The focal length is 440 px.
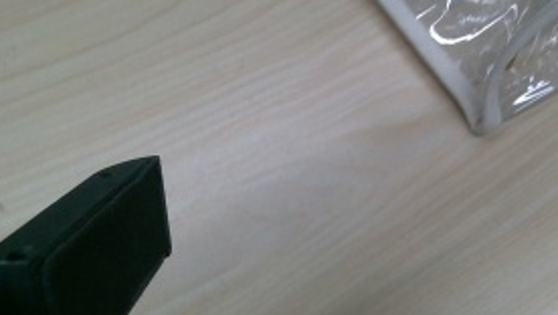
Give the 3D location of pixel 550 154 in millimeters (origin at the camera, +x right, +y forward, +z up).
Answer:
(120, 180, 1)

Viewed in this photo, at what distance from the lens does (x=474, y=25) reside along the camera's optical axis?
20.9 centimetres

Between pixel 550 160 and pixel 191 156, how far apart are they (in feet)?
0.53

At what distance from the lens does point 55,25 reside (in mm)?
246

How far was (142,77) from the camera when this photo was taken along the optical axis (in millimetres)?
225

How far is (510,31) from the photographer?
206mm

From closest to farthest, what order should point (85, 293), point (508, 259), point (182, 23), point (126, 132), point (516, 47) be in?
point (85, 293), point (508, 259), point (516, 47), point (126, 132), point (182, 23)

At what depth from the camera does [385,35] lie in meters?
0.22

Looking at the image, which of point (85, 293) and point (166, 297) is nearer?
point (85, 293)

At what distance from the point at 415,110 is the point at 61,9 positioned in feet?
0.64

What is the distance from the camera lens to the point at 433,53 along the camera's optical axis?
206 mm

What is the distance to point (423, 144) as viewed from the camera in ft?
0.62

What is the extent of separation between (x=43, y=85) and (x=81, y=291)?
191 millimetres

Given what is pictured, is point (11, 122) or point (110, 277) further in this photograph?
point (11, 122)

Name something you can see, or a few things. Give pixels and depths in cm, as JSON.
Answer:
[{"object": "bag", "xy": [482, 118], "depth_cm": 18.8}]

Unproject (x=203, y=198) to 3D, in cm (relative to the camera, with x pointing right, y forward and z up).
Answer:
(-3.2, 19.5, -1.8)

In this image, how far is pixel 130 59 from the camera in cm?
23.0

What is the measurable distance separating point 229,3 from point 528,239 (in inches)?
7.33
